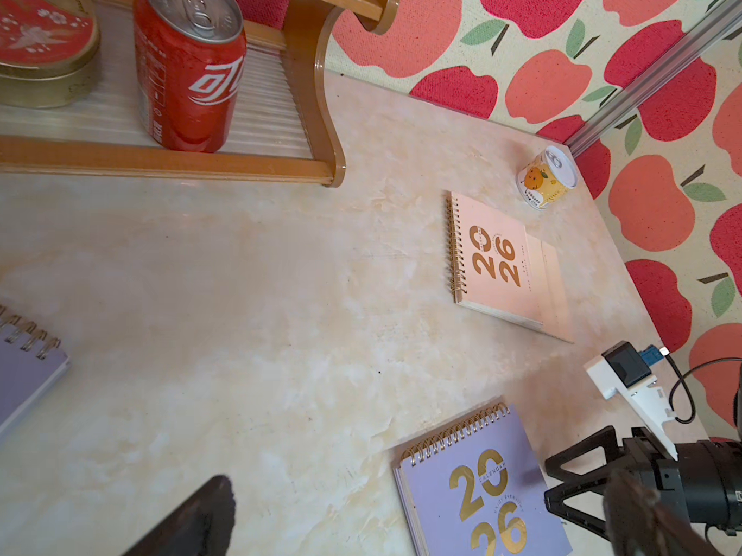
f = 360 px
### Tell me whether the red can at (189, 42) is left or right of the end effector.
Left

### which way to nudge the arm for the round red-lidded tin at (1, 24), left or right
Left

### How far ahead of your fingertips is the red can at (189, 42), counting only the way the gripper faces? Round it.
Around 20 cm

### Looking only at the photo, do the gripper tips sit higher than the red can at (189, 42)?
No

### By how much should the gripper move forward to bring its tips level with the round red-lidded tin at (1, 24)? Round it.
Around 22 cm

